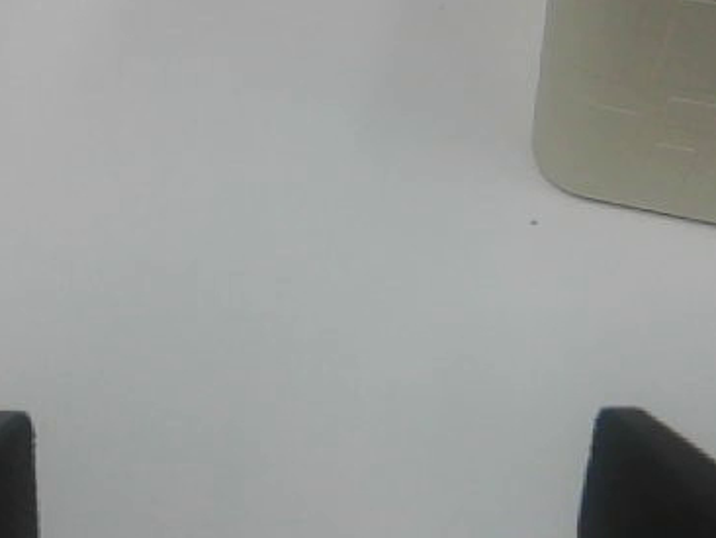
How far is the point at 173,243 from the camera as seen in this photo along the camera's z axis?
17.28 inches

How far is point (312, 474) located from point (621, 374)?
132 mm

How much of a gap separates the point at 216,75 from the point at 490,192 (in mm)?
159

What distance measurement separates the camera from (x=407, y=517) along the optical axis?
1.199 feet

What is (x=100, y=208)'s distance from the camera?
45.1 cm

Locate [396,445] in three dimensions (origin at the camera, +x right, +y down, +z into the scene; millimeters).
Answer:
(14, 68, 382)

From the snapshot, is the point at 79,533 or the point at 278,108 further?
the point at 278,108

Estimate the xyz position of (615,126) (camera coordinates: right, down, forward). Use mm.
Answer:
(108, -60, 416)

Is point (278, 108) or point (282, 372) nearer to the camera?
point (282, 372)

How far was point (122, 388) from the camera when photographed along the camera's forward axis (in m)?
0.39

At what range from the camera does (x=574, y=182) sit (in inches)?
17.89

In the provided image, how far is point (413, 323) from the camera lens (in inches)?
16.38

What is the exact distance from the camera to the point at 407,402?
394 mm

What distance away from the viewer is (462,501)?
1.213 feet

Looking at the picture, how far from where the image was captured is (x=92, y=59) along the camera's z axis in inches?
20.27

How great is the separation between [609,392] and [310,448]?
122mm

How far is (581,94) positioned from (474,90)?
10.4 centimetres

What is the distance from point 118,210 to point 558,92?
205 millimetres

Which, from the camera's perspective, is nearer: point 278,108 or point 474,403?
point 474,403

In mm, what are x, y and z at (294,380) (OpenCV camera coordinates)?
(-26, 45, 398)

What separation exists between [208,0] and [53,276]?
204 millimetres
